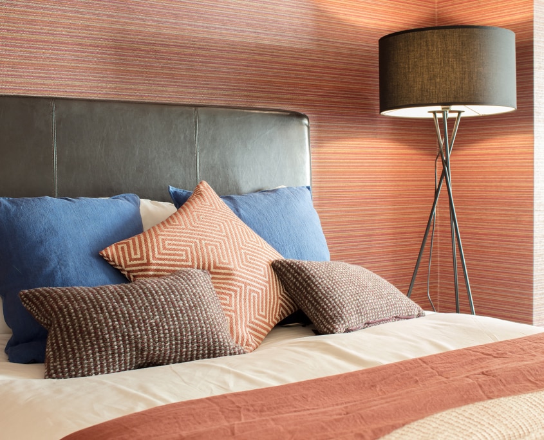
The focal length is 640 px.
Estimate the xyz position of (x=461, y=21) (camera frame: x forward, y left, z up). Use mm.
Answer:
(3438, -1009, 1059)

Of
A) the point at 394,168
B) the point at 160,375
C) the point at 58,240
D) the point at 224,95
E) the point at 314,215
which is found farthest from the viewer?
the point at 394,168

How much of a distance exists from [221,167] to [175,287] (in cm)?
106

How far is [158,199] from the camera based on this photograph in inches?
98.6

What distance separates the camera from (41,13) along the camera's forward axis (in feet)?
8.04

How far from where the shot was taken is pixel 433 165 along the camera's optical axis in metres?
3.55

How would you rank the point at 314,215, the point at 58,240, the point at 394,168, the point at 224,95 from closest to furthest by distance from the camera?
the point at 58,240, the point at 314,215, the point at 224,95, the point at 394,168

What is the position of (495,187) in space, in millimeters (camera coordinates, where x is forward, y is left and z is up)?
(3316, -1149, 167)

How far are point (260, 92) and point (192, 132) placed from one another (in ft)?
1.68

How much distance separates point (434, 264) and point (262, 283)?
191 centimetres

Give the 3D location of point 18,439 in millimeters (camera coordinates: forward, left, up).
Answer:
(1172, 460, -398)

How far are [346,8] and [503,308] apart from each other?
5.63ft

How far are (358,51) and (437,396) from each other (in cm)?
237

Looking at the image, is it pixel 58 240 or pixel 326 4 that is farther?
pixel 326 4

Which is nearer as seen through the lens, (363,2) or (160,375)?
(160,375)

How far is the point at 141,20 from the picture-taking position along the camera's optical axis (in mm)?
2660

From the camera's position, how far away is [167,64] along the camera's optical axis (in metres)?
2.73

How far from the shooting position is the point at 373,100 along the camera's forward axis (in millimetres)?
3330

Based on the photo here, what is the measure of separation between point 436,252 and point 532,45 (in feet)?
3.88

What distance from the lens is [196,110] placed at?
2604mm

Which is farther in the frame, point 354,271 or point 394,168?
point 394,168

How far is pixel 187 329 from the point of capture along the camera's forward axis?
1604 millimetres

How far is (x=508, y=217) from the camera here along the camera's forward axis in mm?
3258
